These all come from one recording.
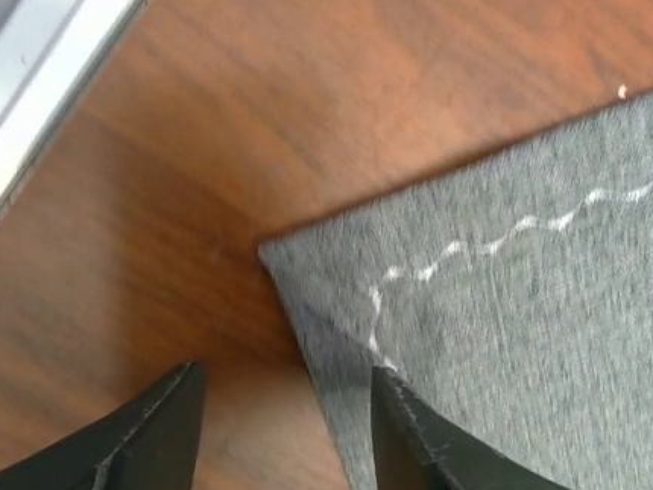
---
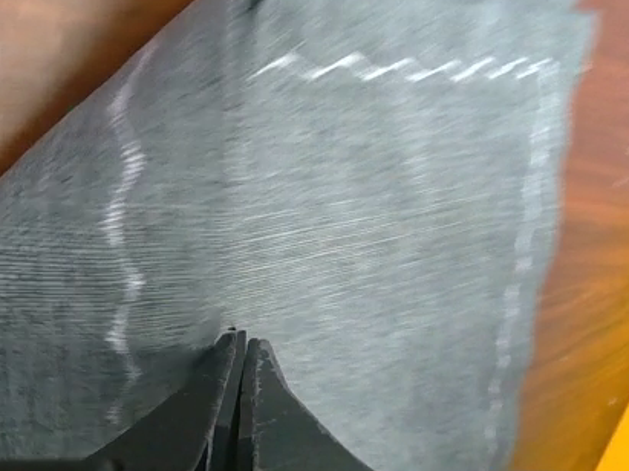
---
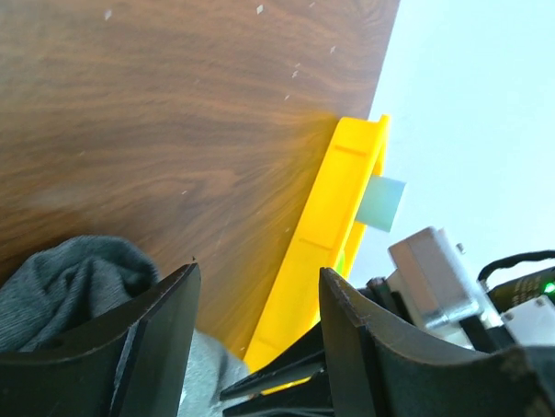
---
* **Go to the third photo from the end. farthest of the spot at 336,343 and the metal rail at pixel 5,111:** spot at 336,343
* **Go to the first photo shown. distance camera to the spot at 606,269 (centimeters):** 16
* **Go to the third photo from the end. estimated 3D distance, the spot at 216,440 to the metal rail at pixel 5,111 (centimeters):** 9
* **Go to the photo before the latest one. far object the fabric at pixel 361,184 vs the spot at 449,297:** spot at 449,297
